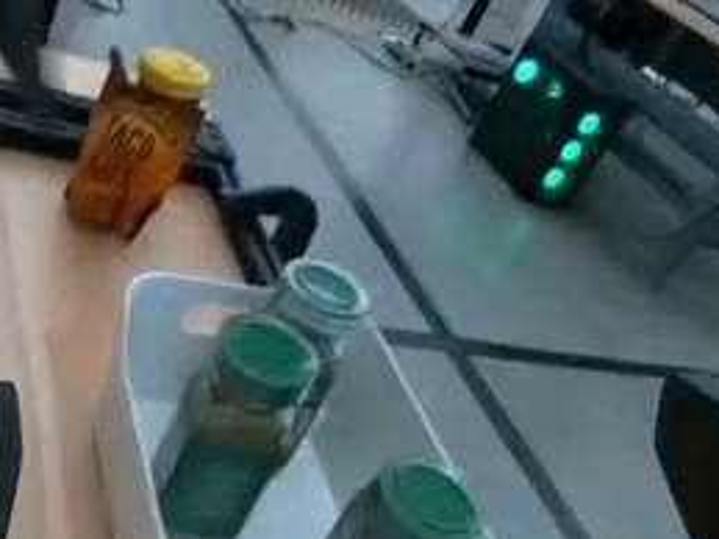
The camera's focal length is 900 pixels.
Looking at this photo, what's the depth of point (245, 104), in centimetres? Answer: The depth is 319.2 centimetres.
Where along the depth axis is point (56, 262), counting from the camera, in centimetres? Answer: It's roughly 54.7 centimetres from the lens.
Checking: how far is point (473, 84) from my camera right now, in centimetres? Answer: Depth: 423.6 centimetres.
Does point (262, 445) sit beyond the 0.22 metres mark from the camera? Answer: Yes
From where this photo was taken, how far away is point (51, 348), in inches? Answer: 18.9 inches or so.
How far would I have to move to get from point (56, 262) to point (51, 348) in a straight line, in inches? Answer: Just about 3.3 inches.
